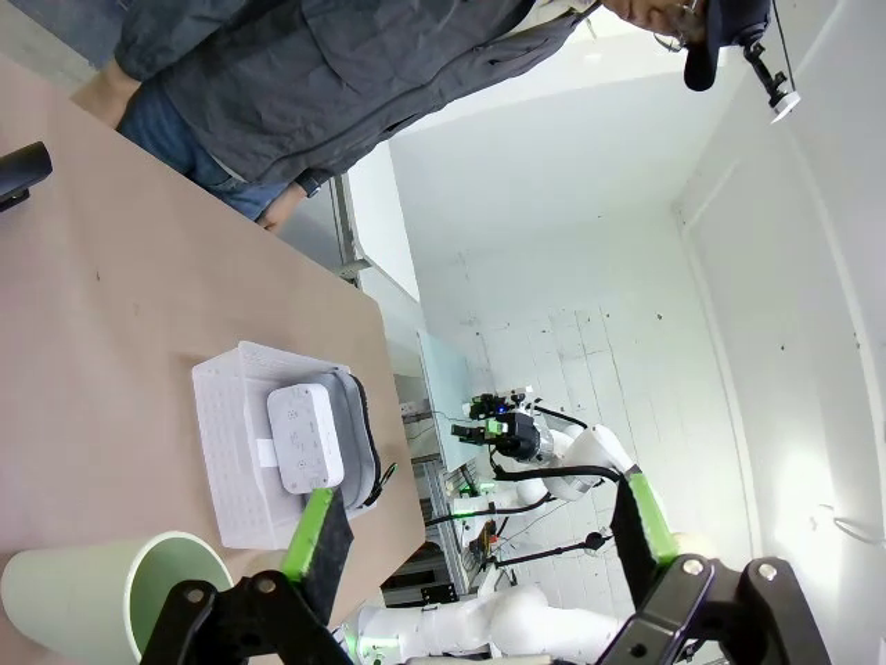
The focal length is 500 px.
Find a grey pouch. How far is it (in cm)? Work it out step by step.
Pixel: (364, 481)
Endpoints: (331, 372), (374, 500)
Span in pixels = √((374 − 331)² + (500 − 372)²) = 135 px
True span ≈ 18.4 cm
Distance = focal length × true span / span in pixels = 500 × 18.4 / 135 = 68.1 cm
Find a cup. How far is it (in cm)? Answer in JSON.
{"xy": [87, 601], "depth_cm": 16.6}
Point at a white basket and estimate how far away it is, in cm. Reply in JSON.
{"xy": [256, 513], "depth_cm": 44.2}
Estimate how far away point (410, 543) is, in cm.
100.4
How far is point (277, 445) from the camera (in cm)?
61.0
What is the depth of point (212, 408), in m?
0.474
